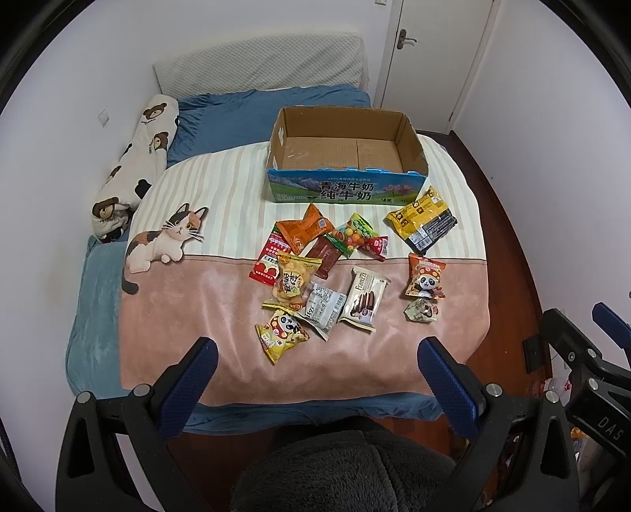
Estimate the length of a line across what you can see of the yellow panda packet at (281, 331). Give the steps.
Physical size ≈ 8.3 cm
Edges: (262, 347), (296, 321)
Size in pixels = sqrt((296 - 262)^2 + (347 - 321)^2) = 43 px
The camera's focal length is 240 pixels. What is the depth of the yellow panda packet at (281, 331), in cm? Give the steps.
Distance = focal length * physical size / size in pixels = 240 * 8.3 / 43 = 46.3 cm
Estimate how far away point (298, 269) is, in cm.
48.5
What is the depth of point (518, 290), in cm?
137.3
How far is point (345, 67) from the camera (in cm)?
133.8
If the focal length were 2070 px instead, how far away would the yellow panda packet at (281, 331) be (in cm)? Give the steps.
Distance = focal length * physical size / size in pixels = 2070 * 8.3 / 43 = 399.6 cm
